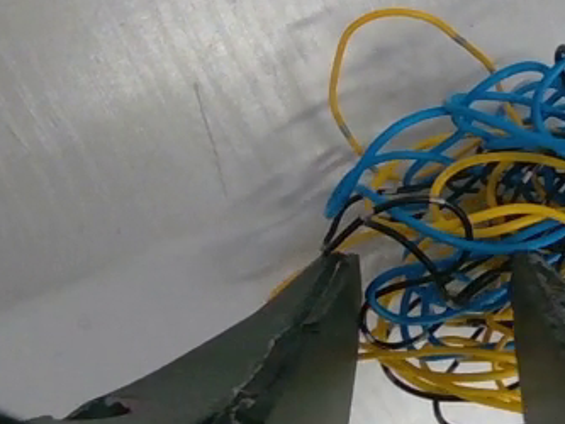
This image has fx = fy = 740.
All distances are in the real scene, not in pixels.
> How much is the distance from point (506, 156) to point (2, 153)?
I get 97 millimeters.
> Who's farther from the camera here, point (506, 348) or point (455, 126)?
Point (455, 126) is the farther one.
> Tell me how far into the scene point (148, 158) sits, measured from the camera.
That's 158 millimeters.
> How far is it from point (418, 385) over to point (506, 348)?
I get 21 millimeters.
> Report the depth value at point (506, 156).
I'd estimate 148 millimeters.
